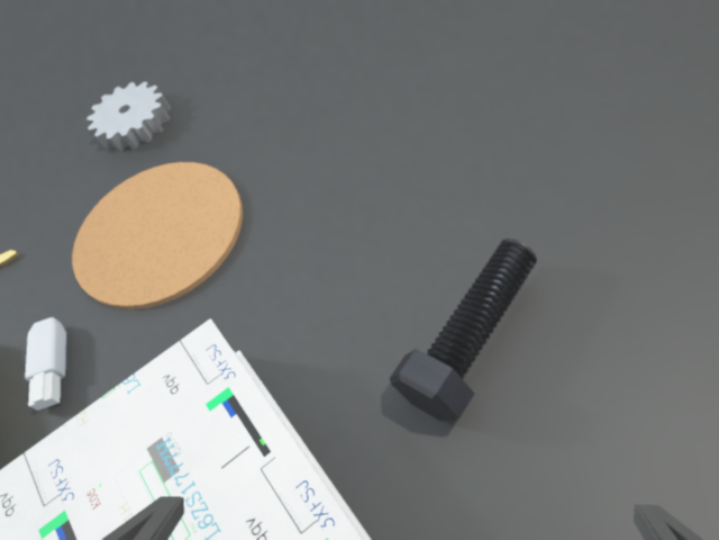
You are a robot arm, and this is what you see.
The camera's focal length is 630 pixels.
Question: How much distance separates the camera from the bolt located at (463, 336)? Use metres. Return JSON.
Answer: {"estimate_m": 0.269}

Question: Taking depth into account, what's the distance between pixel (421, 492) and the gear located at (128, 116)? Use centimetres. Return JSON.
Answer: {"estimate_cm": 30.8}

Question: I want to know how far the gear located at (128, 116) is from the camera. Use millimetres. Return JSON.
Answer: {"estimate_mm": 425}

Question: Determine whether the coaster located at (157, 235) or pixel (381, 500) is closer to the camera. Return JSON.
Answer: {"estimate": "pixel (381, 500)"}

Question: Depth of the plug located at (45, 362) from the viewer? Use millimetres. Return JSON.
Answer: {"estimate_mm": 330}

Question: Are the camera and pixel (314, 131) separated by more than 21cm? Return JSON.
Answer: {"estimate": true}

